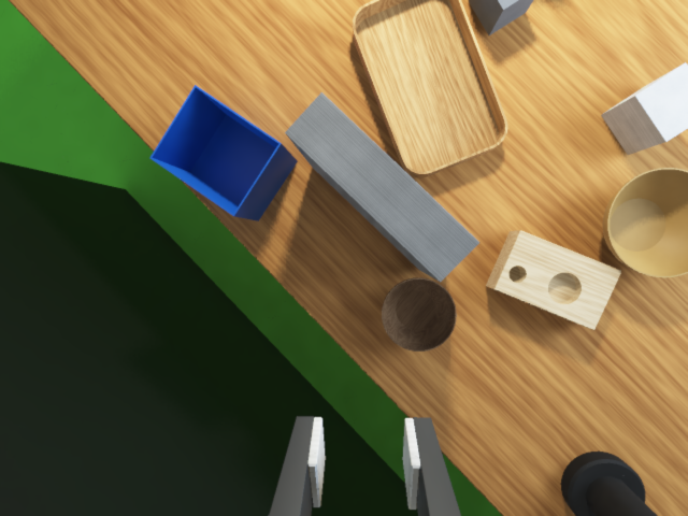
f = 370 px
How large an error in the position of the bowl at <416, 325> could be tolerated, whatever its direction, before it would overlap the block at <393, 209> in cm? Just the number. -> 0.7
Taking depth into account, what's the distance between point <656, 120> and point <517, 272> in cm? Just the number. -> 20.9
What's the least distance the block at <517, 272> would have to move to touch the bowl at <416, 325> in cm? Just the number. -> 5.0
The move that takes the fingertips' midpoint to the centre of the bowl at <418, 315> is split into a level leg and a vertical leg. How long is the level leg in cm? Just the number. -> 6.2
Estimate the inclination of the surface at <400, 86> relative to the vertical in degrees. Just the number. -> 90
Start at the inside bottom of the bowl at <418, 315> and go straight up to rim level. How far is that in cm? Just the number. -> 3.6
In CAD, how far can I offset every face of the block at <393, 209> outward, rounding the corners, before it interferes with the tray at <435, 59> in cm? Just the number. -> 2.9
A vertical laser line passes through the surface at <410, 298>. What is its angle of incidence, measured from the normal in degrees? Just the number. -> 1
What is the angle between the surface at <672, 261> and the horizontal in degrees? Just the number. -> 56
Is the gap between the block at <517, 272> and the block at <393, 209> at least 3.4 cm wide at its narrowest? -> Yep
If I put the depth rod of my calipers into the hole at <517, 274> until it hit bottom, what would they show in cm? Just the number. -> 1.9
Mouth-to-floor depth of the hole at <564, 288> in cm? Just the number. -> 1.2
